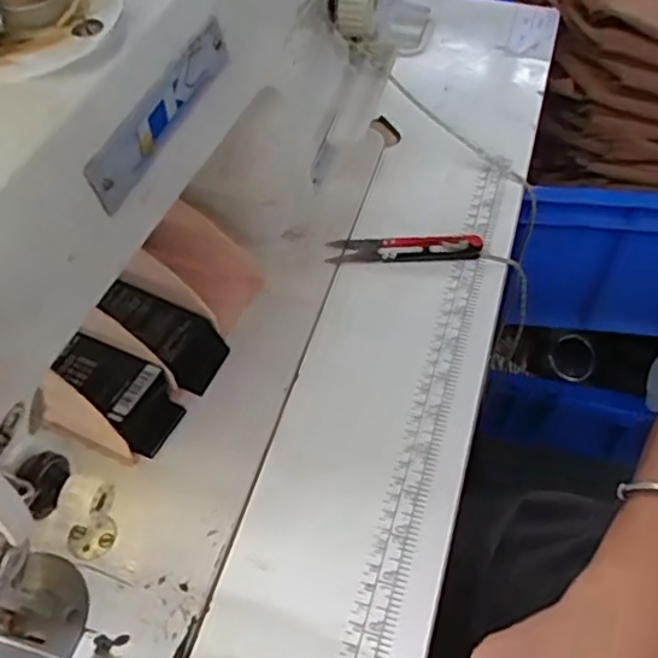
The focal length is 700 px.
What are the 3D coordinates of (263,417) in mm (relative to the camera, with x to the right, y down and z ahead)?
(-39, 53, 421)

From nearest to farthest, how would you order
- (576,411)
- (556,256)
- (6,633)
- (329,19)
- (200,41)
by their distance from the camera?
(200,41)
(6,633)
(329,19)
(556,256)
(576,411)

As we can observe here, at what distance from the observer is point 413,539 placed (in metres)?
0.37

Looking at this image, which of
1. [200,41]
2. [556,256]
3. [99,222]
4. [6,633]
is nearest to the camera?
[99,222]

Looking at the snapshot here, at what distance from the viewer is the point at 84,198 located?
0.26 metres

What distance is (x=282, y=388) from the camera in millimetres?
431

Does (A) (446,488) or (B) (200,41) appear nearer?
(B) (200,41)

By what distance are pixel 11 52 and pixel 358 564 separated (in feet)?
0.91

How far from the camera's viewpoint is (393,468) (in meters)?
0.40

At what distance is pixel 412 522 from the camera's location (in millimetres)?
377

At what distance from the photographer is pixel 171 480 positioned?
1.309 feet

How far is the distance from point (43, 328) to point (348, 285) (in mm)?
245

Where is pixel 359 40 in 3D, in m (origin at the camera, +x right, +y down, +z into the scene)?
(0.020, -0.186, 0.455)

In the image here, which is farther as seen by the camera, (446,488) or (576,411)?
(576,411)

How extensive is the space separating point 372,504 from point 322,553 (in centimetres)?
3.8

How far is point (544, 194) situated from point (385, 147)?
0.15 meters

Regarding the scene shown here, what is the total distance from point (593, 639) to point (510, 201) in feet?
1.06

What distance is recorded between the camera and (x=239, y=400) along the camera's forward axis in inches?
16.98

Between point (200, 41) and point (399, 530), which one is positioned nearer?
point (200, 41)

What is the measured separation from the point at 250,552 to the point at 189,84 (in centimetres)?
23.3

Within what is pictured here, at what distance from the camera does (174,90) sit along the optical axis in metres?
0.29

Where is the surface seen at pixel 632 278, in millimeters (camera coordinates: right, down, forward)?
(296, -49, 676)

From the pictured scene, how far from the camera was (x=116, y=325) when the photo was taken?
0.40 meters
